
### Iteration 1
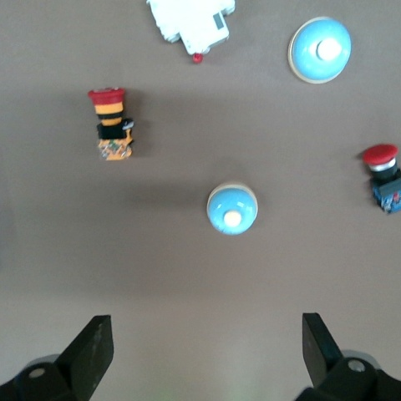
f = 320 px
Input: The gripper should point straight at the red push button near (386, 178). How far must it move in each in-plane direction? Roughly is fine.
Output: right by 198mm, up by 62mm
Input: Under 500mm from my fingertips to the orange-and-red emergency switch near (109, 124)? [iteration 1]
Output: yep

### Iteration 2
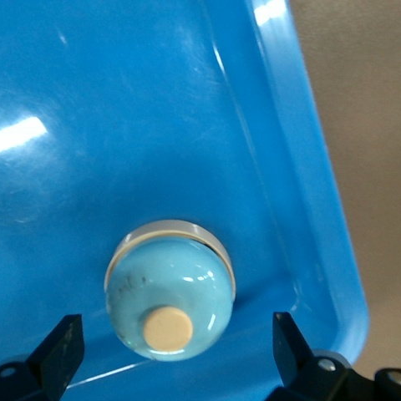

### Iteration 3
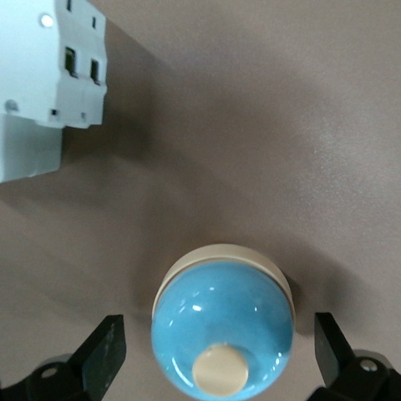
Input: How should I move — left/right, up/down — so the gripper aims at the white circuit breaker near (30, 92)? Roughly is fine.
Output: left by 54mm, up by 100mm
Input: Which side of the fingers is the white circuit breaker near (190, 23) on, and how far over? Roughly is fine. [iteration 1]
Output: left by 24mm
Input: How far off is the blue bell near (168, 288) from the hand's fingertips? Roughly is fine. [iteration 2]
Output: around 40mm
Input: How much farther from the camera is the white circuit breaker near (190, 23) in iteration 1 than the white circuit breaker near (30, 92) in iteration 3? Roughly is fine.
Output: 212mm
